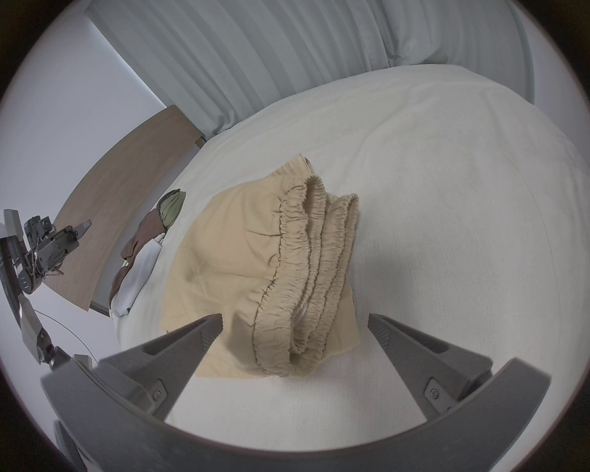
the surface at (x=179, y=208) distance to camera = 0.47 meters
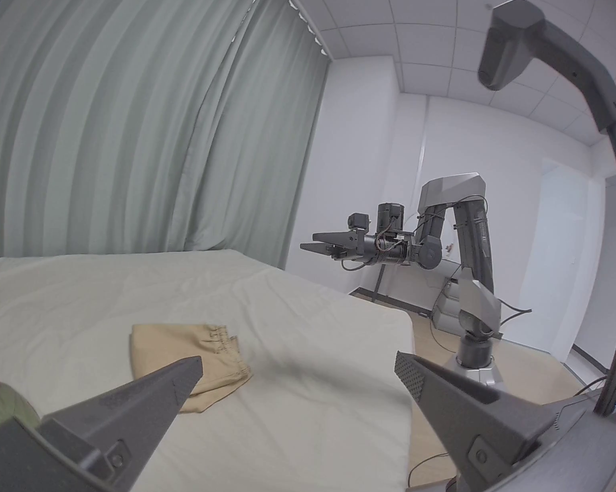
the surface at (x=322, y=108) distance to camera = 2.24 meters
